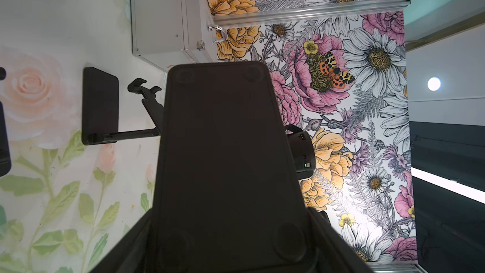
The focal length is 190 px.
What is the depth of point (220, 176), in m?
0.090
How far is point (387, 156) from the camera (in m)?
0.827
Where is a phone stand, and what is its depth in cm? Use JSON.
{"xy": [226, 170], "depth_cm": 9.2}
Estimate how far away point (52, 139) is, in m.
0.240
